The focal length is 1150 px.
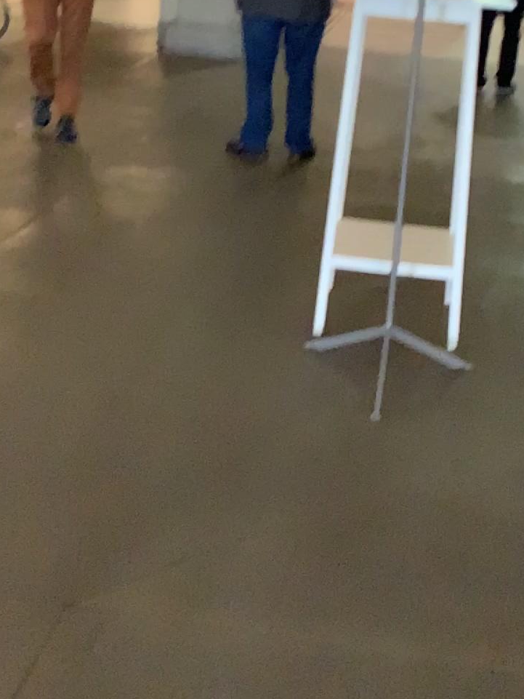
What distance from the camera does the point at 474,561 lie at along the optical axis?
2731mm

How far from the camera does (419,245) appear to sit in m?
4.09

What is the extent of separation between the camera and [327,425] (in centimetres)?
332

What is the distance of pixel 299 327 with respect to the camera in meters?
4.00

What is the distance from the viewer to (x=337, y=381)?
11.8 ft

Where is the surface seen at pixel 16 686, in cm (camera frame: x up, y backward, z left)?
(-62, -227, 46)

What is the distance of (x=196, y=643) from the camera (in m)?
2.42

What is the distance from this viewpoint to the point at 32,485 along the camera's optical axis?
2928mm

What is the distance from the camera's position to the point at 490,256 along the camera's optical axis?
4.84 metres

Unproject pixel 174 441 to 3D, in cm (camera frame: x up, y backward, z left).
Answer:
(-24, -318, 23)

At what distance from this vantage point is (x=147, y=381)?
351 centimetres
